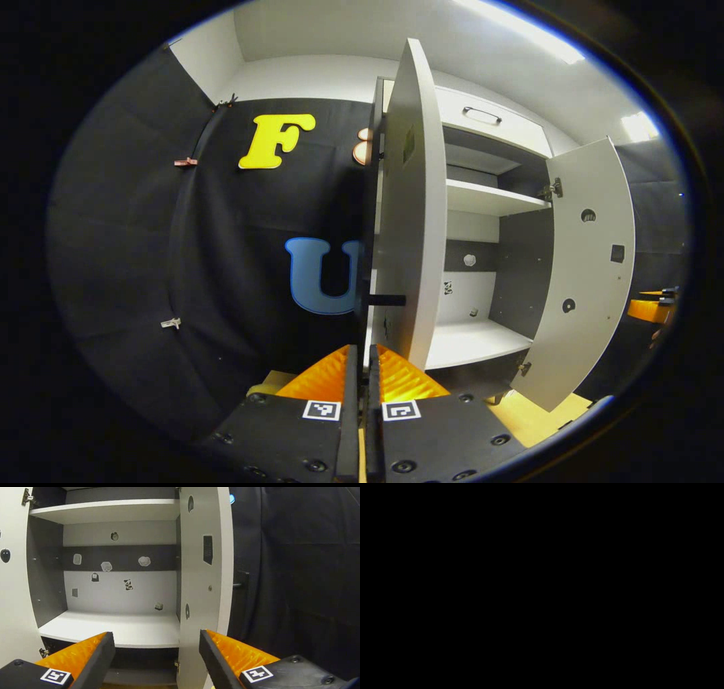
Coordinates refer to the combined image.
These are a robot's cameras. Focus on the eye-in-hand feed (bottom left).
* **nearest pick (the shoe cabinet at (110, 513), the surface at (161, 526)):** shoe cabinet at (110, 513)
* **lens-to-surface at (112, 576) distance (centimeters):** 73.2
* **the surface at (198, 608)-the surface at (297, 534) closer to camera:** surface at (198, 608)
* **the surface at (70, 553) camera range (centimeters):** 66.4
* **the surface at (101, 519) depth (centimeters):** 56.0
